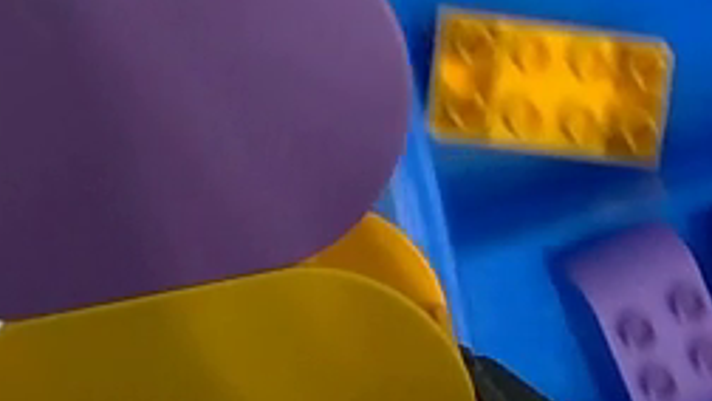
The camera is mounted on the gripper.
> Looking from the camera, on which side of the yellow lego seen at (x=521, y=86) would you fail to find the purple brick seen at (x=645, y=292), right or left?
left
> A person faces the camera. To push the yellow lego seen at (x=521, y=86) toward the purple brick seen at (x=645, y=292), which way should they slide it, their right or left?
left
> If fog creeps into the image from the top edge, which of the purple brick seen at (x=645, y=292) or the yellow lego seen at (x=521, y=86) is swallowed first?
the yellow lego
